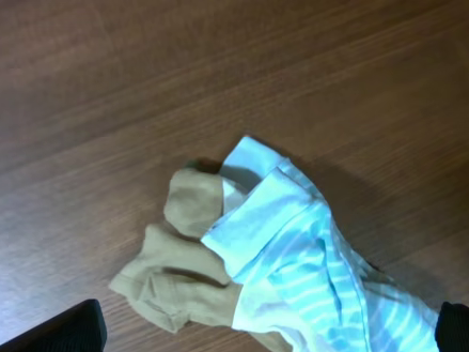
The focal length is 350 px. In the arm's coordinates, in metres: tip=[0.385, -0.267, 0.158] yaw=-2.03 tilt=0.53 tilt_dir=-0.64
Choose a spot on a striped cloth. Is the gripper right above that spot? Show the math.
Striped cloth: at (280, 245)
Going straight down, the gripper lands at: (258, 267)
Gap right in the image ≈ 0.013 m
Gap up in the image ≈ 0.013 m
Image right, in the arm's axes = (cos(yaw), sin(yaw)) = (cos(-2.03), sin(-2.03)) = (-0.443, -0.896)
Image up, in the arm's axes = (-sin(yaw), cos(yaw)) = (0.896, -0.443)
Move = gap right × image right + gap up × image up = 0.013 × (-0.443, -0.896) + 0.013 × (0.896, -0.443) = (0.006, -0.017) m
Goal = tip + move = (0.385, -0.267) + (0.006, -0.017) = (0.391, -0.284) m
Distance to move = √(0.006² + (-0.017)²) = 0.018 m
Lined up (within 0.02 m)? 0.018 < 0.02, so yes
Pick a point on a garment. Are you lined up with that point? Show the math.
Garment: at (173, 282)
Going straight down, the gripper lands at: (258, 267)
Gap right in the image ≈ -0.055 m
Gap up in the image ≈ -0.014 m
Image right, in the arm's axes = (cos(yaw), sin(yaw)) = (cos(-2.03), sin(-2.03)) = (-0.443, -0.896)
Image up, in the arm's axes = (-sin(yaw), cos(yaw)) = (0.896, -0.443)
Move = gap right × image right + gap up × image up = -0.055 × (-0.443, -0.896) + (-0.014) × (0.896, -0.443) = (0.012, 0.055) m
Goal = tip + move = (0.385, -0.267) + (0.012, 0.055) = (0.397, -0.212) m
Distance to move = √(0.012² + 0.055²) = 0.056 m
Lined up (within 0.02 m)? 0.056 ≥ 0.02, so no
